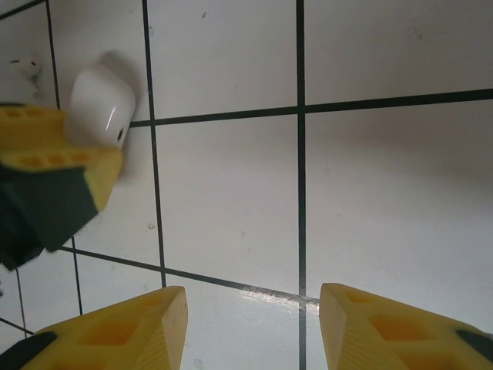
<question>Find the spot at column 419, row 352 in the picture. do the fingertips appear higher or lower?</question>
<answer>Higher</answer>
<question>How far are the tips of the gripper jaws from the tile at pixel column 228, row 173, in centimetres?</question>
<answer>Around 9.4 centimetres</answer>
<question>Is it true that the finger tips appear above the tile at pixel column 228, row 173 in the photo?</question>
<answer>No</answer>
